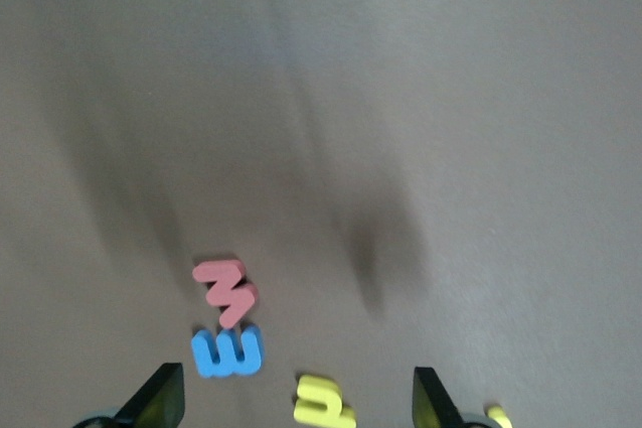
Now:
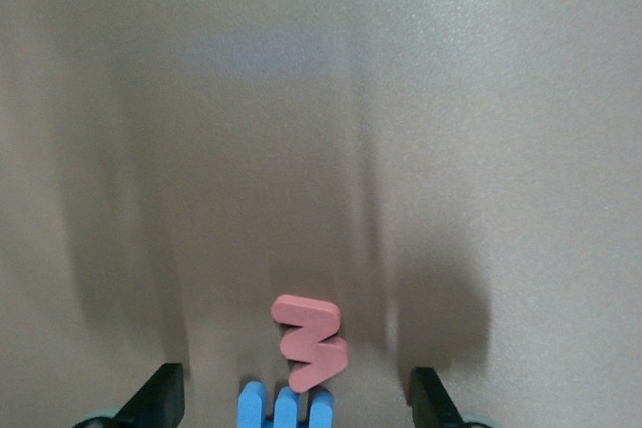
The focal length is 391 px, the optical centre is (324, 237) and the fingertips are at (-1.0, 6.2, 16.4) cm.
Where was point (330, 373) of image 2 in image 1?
[245, 309]
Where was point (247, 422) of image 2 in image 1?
[202, 360]
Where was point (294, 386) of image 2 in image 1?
[225, 324]
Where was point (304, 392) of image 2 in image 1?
[233, 327]
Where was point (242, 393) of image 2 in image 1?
[192, 338]
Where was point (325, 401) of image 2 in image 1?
[250, 331]
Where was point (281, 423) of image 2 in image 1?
[224, 354]
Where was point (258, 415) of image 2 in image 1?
[208, 353]
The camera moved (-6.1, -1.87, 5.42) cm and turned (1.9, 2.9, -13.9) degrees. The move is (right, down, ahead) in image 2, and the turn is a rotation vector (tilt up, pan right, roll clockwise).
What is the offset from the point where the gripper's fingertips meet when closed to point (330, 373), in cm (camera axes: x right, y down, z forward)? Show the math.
Same point in image 1: (245, 309)
Lens distortion: small
With the camera's turn undone = (245, 309) rotated by (-1.9, -2.9, 13.9) degrees = (207, 299)
Parallax in x = 207 − 330 = -123 px
Pixels from centre = 207 − 324 = -117 px
Depth = (focal length × move right − pixels from centre × move ahead) ÷ parallax = (391 × (-6.1) − (-117) × 5.42) ÷ (-123) = (-2385.1 − (-634.14)) ÷ (-123) = -1750.96 ÷ (-123) = 14.2 cm
Right of the camera = (x − centre x) × depth ÷ focal length = (330 − 324) × 14.2 ÷ 391 = 0.2 cm
Down from the camera = (y − centre y) × depth ÷ focal length = (373 − 237) × 14.2 ÷ 391 = 4.9 cm
Offset = (right, down, depth) − fingertips = (0.2, 4.9, 14.2) − (-1.0, 6.2, 16.4) = (1.2, -1.3, -2.2) cm
Would closing now pinch that exact spot? maybe
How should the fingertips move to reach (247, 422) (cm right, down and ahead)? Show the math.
Same point in image 1: (202, 360)
Lens distortion: small
With the camera's turn undone = (202, 360) rotated by (-1.9, -2.9, 13.9) degrees = (150, 340)
Parallax in x = 150 − 247 = -97 px
Pixels from centre = 150 − 324 = -174 px
Depth = (focal length × move right − pixels from centre × move ahead) ÷ parallax = (391 × (-6.1) − (-174) × 5.42) ÷ (-97) = (-2385.1 − (-943.08)) ÷ (-97) = -1442.02 ÷ (-97) = 14.9 cm
Right of the camera = (x − centre x) × depth ÷ focal length = (247 − 324) × 14.9 ÷ 391 = -2.9 cm
Down from the camera = (y − centre y) × depth ÷ focal length = (422 − 237) × 14.9 ÷ 391 = 7.0 cm
Offset = (right, down, depth) − fingertips = (-2.9, 7.0, 14.9) − (-1.0, 6.2, 16.4) = (-1.9, 0.8, -1.5) cm
Would closing now pinch that exact spot? yes
